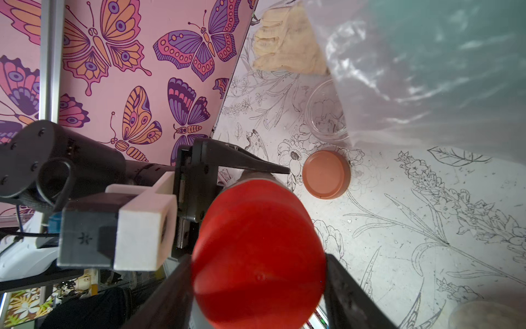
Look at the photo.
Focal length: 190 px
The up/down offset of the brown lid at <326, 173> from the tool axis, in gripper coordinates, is 7.4 centimetres down.
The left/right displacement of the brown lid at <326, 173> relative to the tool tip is 11.7 centimetres to the right.
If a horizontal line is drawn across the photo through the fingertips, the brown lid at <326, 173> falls above it.
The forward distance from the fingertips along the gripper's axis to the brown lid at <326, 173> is 22.0 centimetres.
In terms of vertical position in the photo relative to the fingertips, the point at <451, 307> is further down.
